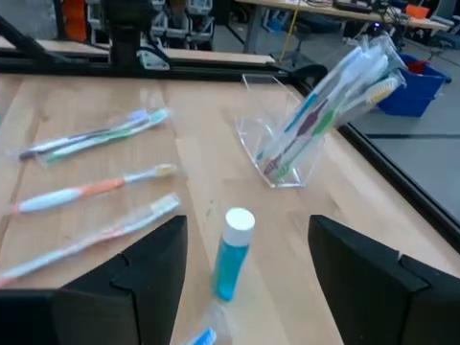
Operator: Give your best guess for how wide the small blue bottle @ (x=237, y=236) is.
Robot: 2.2cm
Operator: Next, the distance between the toothbrush @ (x=54, y=199) and the small blue bottle @ (x=237, y=236).
Robot: 21.1cm
